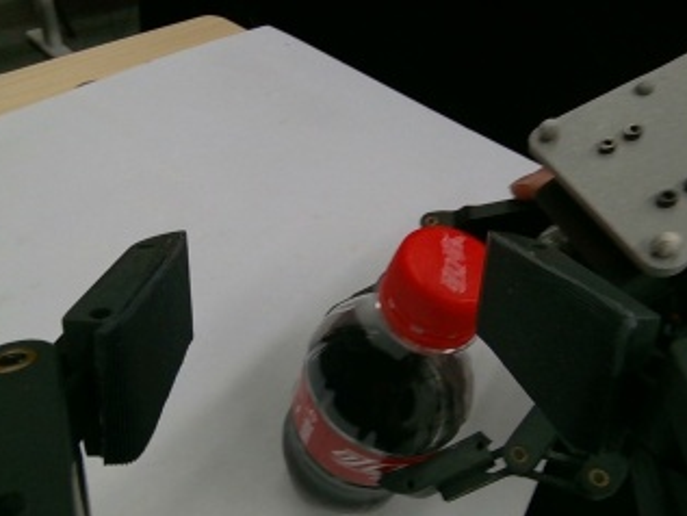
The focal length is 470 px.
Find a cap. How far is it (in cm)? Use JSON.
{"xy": [432, 287], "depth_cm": 12.1}
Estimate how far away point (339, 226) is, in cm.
38.7
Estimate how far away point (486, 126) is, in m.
0.83
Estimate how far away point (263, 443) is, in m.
0.26
